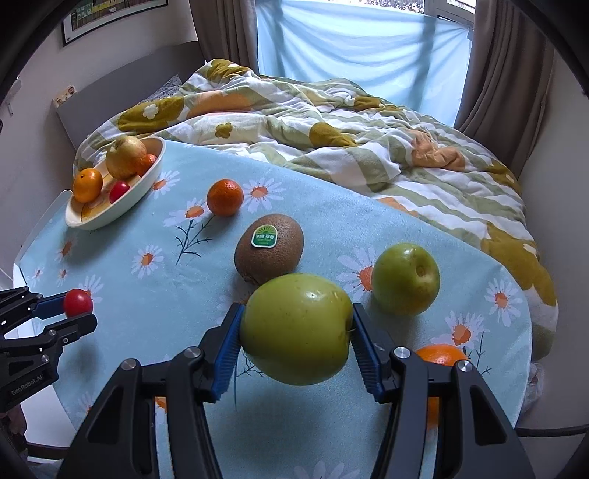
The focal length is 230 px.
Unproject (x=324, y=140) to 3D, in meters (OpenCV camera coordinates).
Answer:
(0.083, -0.316, 0.586)

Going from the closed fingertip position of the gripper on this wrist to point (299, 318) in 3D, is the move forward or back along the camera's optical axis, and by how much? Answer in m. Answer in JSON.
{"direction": "back", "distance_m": 0.039}

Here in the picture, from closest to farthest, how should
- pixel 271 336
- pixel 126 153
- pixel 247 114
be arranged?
pixel 271 336 → pixel 126 153 → pixel 247 114

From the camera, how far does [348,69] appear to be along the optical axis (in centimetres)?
100.9

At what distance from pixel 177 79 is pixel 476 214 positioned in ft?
5.66

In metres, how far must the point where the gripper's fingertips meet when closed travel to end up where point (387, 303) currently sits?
0.07

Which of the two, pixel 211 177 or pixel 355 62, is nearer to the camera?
pixel 211 177

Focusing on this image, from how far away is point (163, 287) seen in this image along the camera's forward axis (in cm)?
18.0

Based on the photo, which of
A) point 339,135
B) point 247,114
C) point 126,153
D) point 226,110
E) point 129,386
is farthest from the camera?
point 226,110

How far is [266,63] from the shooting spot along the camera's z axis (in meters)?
1.16

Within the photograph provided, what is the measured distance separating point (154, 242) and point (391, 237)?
242 mm

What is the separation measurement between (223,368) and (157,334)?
4.86 inches

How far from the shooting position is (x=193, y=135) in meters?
0.67

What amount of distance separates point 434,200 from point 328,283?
1.716ft

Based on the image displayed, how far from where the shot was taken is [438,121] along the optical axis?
797 millimetres

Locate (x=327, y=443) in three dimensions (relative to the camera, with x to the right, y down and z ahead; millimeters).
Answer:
(22, 129, 111)

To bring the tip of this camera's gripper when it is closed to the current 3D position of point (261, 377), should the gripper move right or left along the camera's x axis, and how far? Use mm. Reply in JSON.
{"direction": "left", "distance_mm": 24}

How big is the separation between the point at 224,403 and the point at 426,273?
16.6 centimetres

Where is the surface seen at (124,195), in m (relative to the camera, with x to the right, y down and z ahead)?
(-0.199, -0.066, 0.204)

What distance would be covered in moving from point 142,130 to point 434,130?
1245mm

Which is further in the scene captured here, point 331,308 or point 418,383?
point 331,308

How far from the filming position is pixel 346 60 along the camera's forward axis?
96.4 cm

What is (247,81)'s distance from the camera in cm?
70.5

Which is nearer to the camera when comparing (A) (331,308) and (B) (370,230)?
(A) (331,308)

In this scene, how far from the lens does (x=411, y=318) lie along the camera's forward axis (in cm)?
15.9

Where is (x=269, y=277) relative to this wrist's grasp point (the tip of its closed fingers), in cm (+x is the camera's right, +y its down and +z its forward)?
(-1.9, -1.8, 2.9)

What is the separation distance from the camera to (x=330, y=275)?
18.4 centimetres
